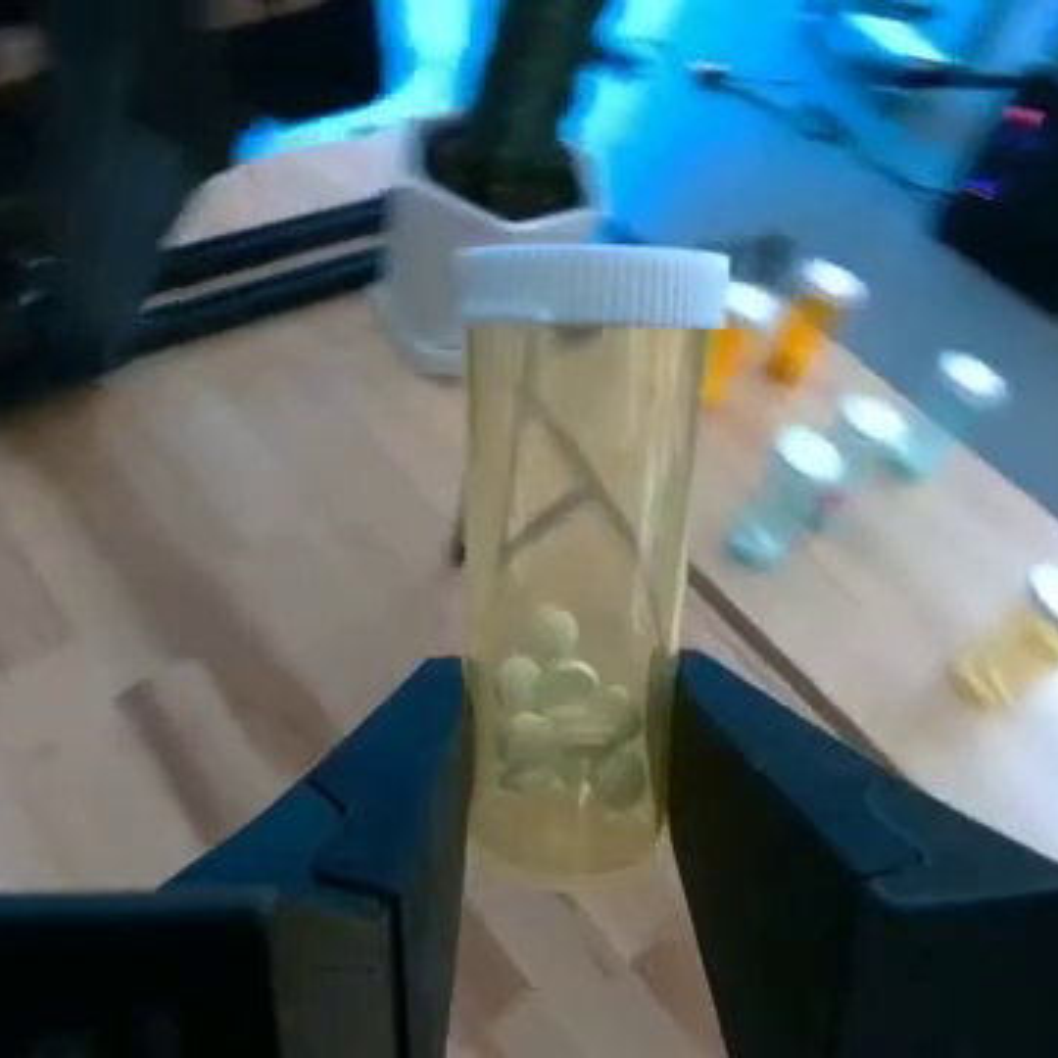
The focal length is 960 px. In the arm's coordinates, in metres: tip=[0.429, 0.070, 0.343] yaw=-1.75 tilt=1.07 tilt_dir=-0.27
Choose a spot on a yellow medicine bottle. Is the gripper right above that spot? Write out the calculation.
Yellow medicine bottle: at (580, 559)
Where the gripper would land: (572, 691)
Offset right in the image ≈ -0.003 m
Offset up in the image ≈ 0.002 m
Image right, in the arm's axes = (cos(yaw), sin(yaw)) = (cos(-1.75), sin(-1.75)) = (-0.178, -0.984)
Image up, in the arm's axes = (-sin(yaw), cos(yaw)) = (0.984, -0.178)
Move = offset right · image right + offset up · image up = -0.003 · (-0.178, -0.984) + 0.002 · (0.984, -0.178) = (0.003, 0.003) m
Target = tip + move = (0.429, 0.070) + (0.003, 0.003) = (0.432, 0.073) m
Length of the move = √(0.003² + 0.003²) = 0.004 m
Lined up (within 0.02 m)? 0.004 < 0.02, so yes
